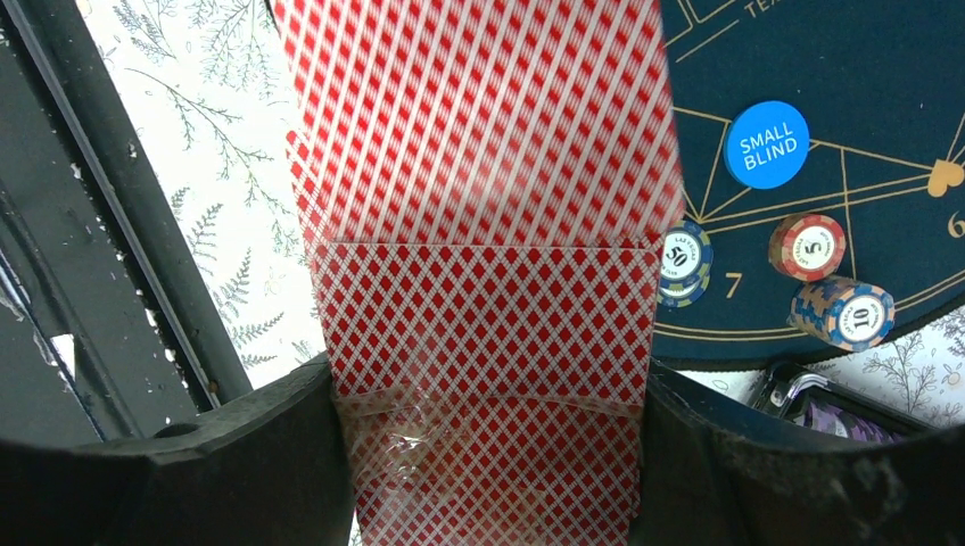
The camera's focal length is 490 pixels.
The camera is separated from the blue button by 28.6 centimetres.
Side to side, the width of the blue button is about 5.0 centimetres.
